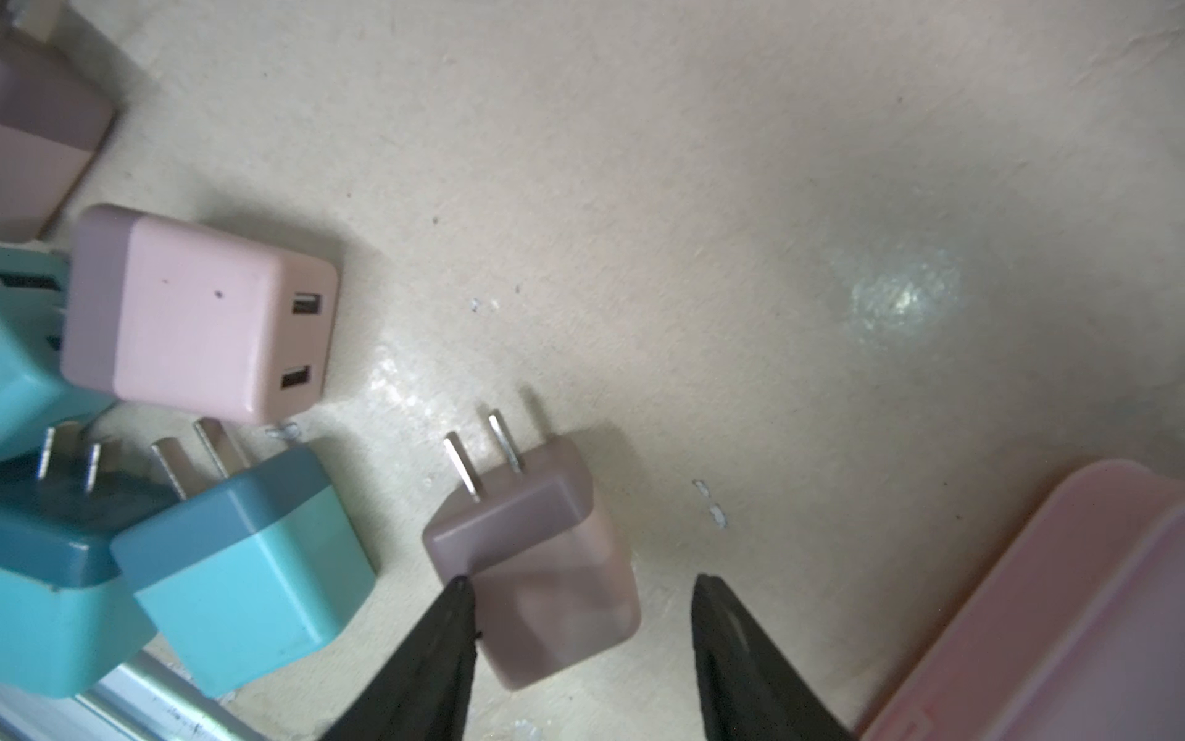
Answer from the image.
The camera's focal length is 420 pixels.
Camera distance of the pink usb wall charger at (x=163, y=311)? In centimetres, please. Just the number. 9.3
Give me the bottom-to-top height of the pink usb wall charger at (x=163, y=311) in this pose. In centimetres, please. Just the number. 2.7
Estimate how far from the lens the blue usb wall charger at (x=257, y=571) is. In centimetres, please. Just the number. 10.0
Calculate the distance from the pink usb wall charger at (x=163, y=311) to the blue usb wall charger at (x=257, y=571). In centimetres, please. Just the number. 6.0
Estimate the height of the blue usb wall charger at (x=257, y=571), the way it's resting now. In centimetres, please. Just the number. 2.6
